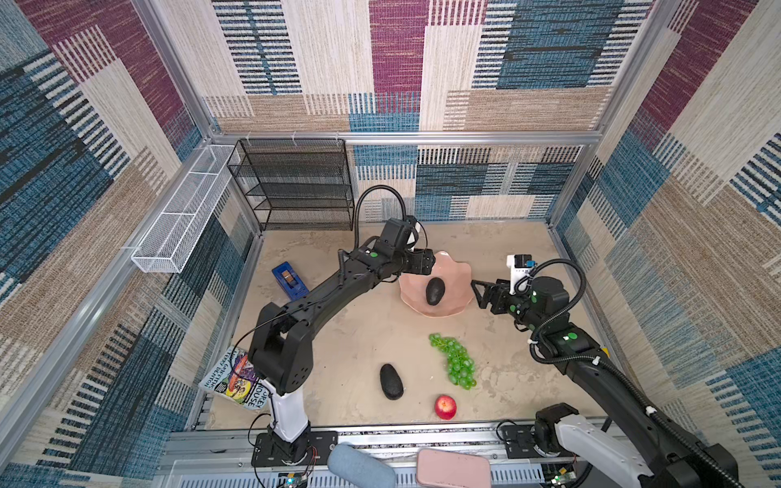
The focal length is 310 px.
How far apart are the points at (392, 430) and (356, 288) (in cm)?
43.7
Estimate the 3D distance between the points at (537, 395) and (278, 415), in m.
0.654
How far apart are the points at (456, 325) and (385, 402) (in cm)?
31.0
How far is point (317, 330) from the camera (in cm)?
52.4
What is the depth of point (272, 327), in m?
0.521
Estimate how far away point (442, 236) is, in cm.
120.2
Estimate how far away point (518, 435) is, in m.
0.759
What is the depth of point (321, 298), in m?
0.528
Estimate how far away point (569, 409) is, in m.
0.669
